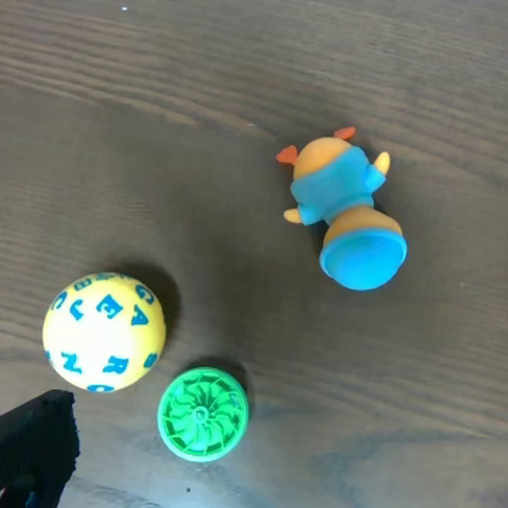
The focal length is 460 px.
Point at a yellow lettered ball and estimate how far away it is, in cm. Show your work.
Pixel: (105, 325)
Endpoints: (43, 332), (164, 332)
Size in pixels = 164 - 43 = 121 px
True size ~ 6.2 cm
Distance = focal length * true size / size in pixels = 460 * 6.2 / 121 = 23.6 cm
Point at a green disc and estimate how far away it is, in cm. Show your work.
Pixel: (202, 415)
Endpoints: (203, 367), (203, 462)
Size in pixels = 462 - 367 = 95 px
True size ~ 5.2 cm
Distance = focal length * true size / size in pixels = 460 * 5.2 / 95 = 25.2 cm
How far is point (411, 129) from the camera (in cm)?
35.5
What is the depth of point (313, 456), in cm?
28.2
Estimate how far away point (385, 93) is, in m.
0.36
